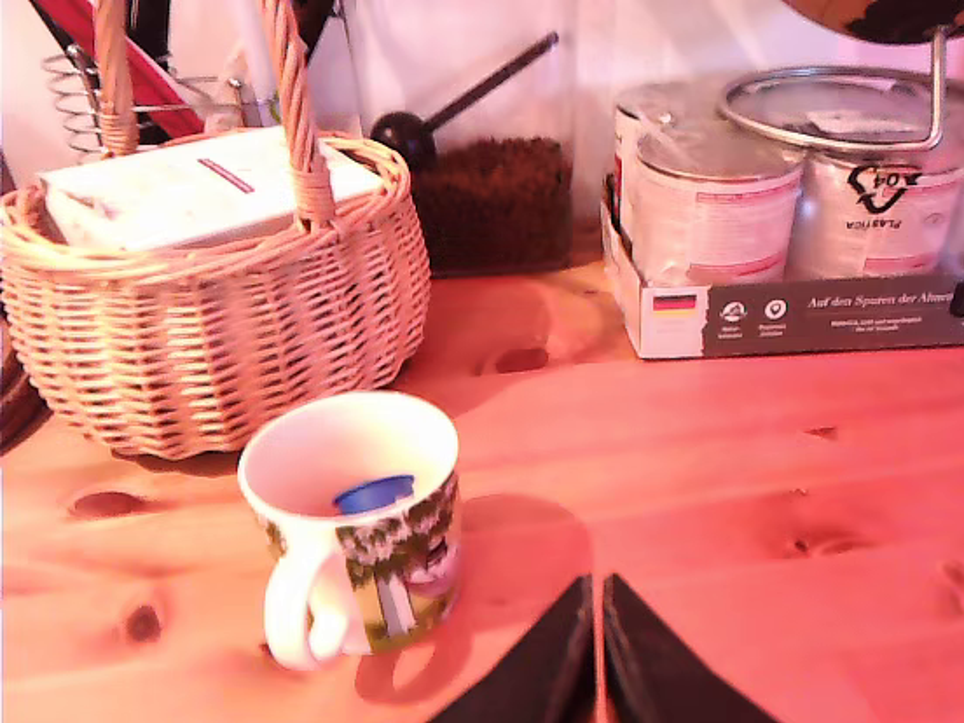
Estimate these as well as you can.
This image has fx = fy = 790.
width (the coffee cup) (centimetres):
7.0
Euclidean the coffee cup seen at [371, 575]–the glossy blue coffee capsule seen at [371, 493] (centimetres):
5.4
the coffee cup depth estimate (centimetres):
29.2
